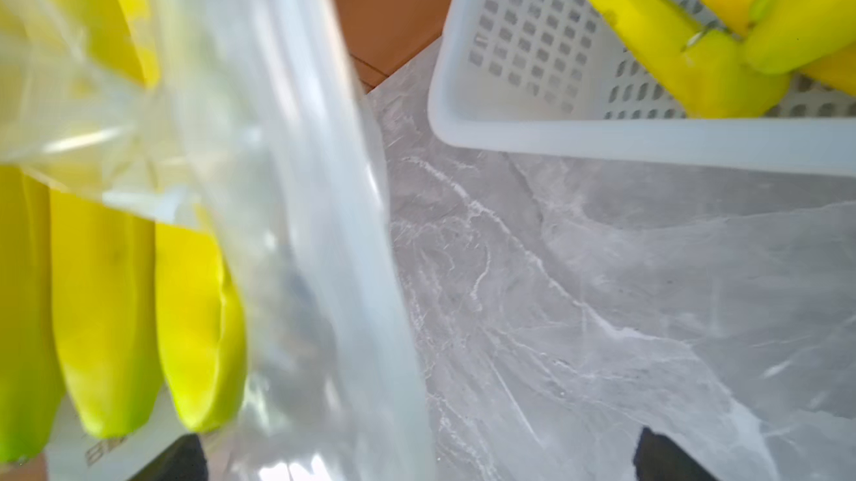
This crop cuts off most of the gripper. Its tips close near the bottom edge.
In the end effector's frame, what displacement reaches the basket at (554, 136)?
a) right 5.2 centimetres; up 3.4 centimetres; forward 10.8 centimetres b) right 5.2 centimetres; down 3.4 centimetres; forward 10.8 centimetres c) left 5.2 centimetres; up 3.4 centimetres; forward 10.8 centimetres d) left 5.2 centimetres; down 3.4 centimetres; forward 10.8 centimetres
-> a) right 5.2 centimetres; up 3.4 centimetres; forward 10.8 centimetres
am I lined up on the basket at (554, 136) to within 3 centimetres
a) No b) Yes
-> a) No
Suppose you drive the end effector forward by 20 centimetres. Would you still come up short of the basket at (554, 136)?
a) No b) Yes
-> a) No
